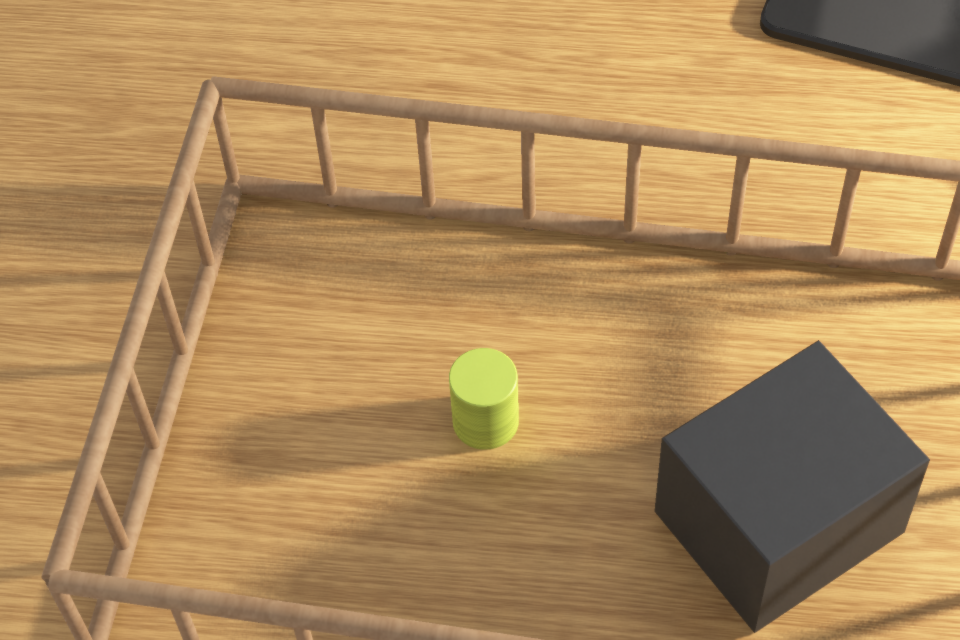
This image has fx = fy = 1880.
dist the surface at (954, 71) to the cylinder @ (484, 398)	30.9 centimeters
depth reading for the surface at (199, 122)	83.1 centimeters
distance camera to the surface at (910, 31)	94.4 centimeters
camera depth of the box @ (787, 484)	74.2 centimeters
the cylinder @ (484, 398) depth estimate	80.0 centimeters
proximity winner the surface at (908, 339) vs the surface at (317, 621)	the surface at (317, 621)
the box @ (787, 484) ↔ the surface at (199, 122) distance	30.2 centimeters
